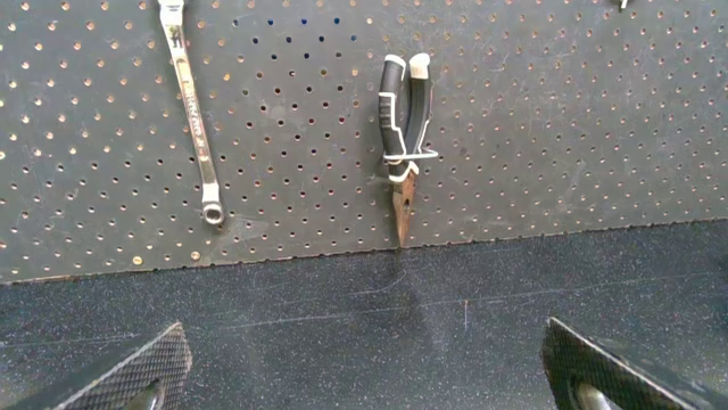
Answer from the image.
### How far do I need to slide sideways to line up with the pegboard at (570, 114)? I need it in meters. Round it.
Right 0.18 meters.

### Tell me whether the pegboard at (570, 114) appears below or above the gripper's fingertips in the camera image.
Above.

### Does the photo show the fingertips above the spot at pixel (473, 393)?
Yes.

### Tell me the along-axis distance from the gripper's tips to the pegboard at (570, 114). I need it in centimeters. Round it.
About 29 centimeters.

